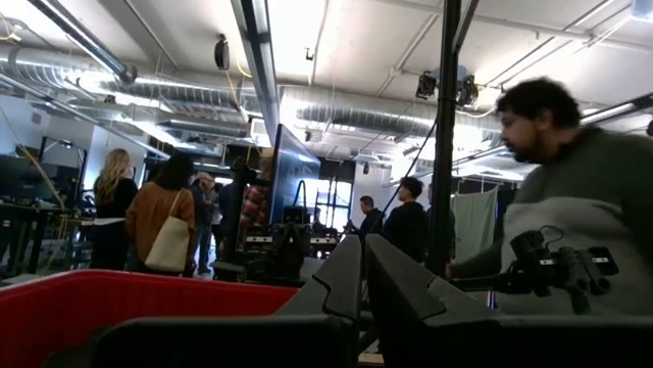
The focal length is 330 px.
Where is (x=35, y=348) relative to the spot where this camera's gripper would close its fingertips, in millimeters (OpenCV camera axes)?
(-440, 216, 369)

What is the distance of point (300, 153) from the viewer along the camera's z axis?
149.8 cm

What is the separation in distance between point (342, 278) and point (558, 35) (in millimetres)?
3575

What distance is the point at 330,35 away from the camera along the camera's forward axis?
3.034 m

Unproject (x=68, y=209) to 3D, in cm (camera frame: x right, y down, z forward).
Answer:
(-290.6, 24.3, 365.0)

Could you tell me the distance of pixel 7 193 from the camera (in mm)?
3359

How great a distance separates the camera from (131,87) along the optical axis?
3.761m

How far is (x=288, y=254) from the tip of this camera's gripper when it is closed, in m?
0.597

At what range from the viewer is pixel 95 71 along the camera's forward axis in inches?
143.41

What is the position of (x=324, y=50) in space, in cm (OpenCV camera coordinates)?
(-3.9, -134.4, 324.6)

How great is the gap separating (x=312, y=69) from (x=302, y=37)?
480 millimetres

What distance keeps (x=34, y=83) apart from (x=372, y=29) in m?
3.980

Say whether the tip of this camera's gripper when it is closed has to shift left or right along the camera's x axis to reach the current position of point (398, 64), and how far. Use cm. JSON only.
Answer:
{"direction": "right", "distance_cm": 69.0}

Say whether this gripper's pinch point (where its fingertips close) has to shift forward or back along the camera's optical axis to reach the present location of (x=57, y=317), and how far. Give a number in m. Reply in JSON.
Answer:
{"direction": "forward", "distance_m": 0.412}

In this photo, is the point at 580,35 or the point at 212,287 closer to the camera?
the point at 212,287

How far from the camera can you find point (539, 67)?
10.604 feet

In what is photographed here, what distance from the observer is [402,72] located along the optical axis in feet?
11.256

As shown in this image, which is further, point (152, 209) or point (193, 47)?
point (193, 47)

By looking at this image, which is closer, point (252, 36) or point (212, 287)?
point (212, 287)

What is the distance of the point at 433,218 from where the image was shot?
78.7 centimetres

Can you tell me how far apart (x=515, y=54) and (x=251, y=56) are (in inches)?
98.43

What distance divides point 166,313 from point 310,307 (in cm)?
65.1

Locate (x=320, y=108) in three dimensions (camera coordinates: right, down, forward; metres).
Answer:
(-0.092, -0.901, 3.806)

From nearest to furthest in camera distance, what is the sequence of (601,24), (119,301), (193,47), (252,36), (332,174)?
1. (119,301)
2. (252,36)
3. (601,24)
4. (193,47)
5. (332,174)

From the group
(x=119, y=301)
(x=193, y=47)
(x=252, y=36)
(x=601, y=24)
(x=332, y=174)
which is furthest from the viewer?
(x=332, y=174)

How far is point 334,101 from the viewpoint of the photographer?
149.89 inches
